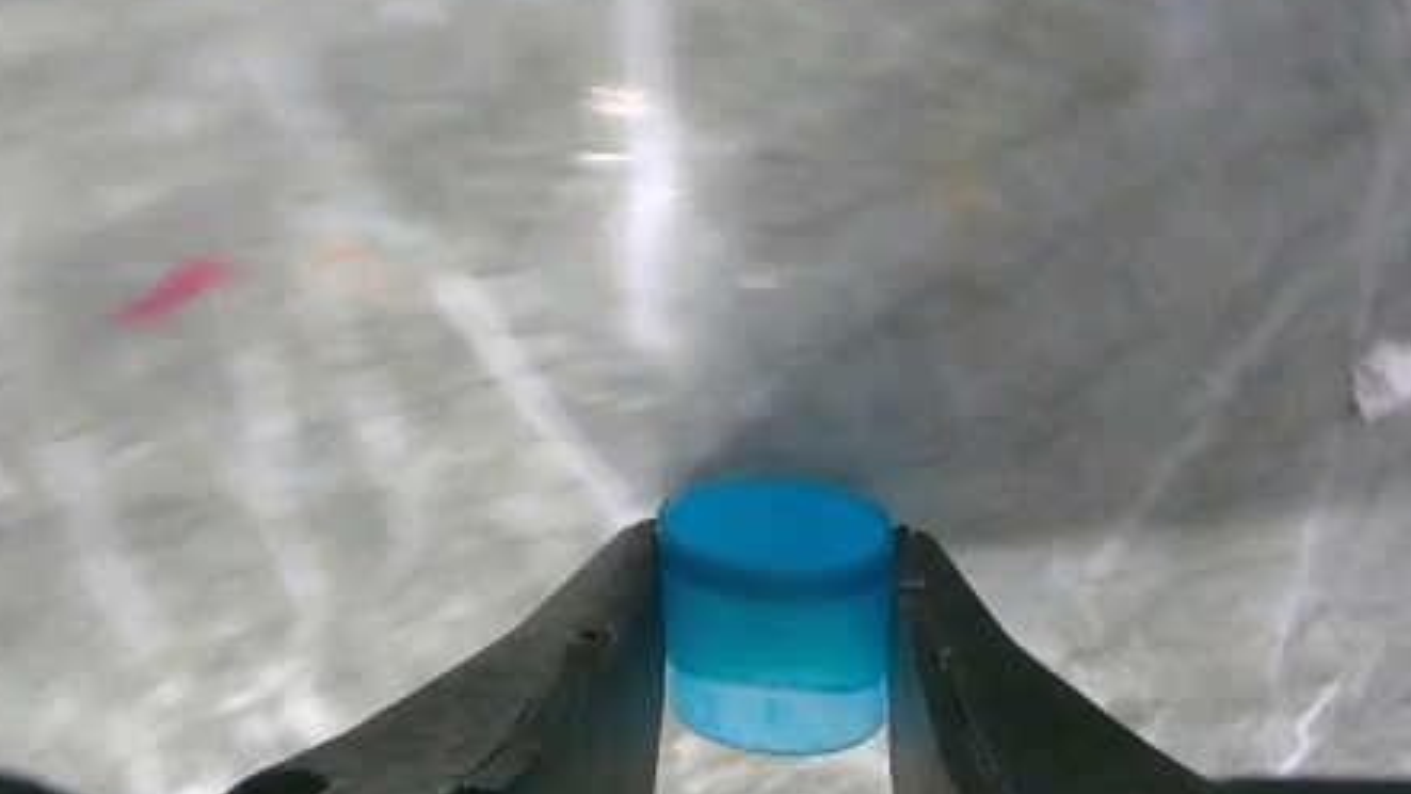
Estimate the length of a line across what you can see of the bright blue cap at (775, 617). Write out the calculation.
Physical span ≈ 3.1 cm
Opposite edges: (775, 481), (775, 753)
Span in the image = 753 - 481 = 272 px
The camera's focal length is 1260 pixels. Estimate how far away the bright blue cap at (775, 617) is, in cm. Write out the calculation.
Depth = focal length * physical span / span in the image = 1260 * 3.1 / 272 = 14.4 cm
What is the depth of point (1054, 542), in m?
0.15
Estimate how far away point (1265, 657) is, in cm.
16.2
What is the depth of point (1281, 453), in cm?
14.2
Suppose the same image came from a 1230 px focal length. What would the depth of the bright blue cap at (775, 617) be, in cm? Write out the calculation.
Depth = focal length * physical span / span in the image = 1230 * 3.1 / 272 = 14.0 cm
